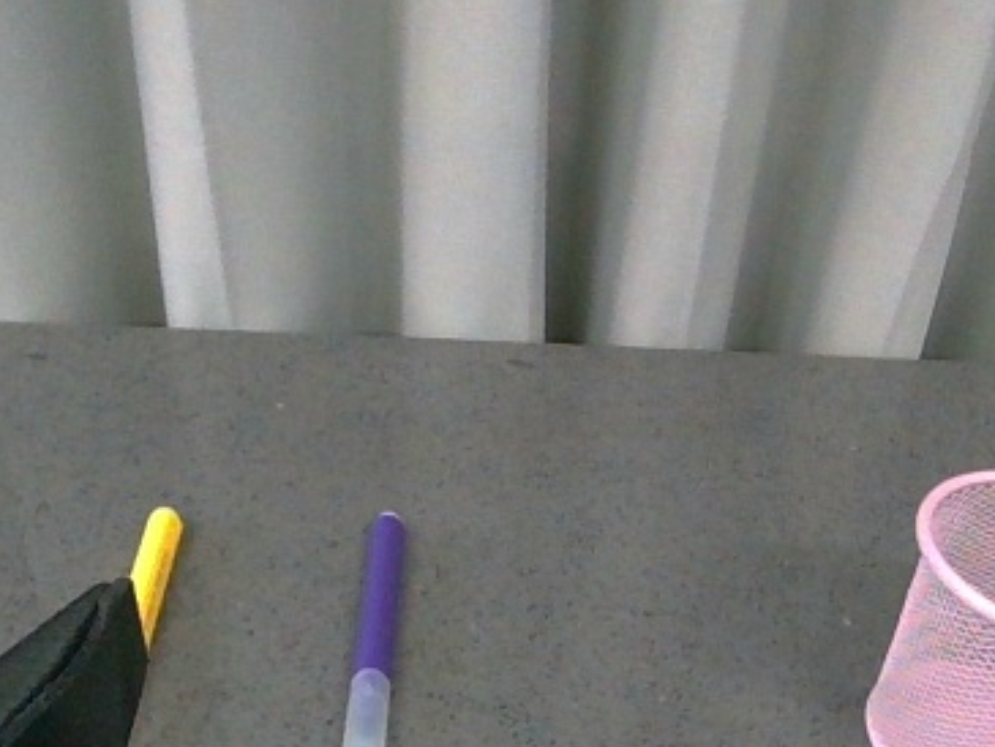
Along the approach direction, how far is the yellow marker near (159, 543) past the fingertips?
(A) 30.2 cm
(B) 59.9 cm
(A)
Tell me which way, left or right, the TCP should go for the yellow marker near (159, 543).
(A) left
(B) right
(A)
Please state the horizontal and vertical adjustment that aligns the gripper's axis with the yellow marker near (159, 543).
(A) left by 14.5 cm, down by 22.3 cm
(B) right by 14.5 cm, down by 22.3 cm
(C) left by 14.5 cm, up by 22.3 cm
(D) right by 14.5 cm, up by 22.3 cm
(A)
